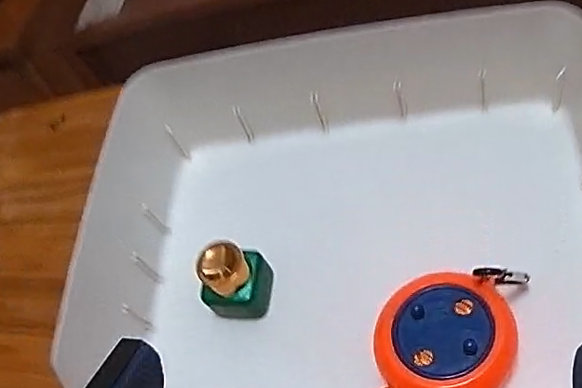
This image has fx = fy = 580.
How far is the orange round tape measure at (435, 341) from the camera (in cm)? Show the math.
True span ≈ 7.5 cm
Opposite edges: (373, 341), (517, 341)
Span in pixels = 517 - 373 = 144 px
Depth = focal length × true span / span in pixels = 580 × 7.5 / 144 = 30.2 cm
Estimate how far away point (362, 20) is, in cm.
115.3
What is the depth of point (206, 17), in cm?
112.4
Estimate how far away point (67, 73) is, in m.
1.170
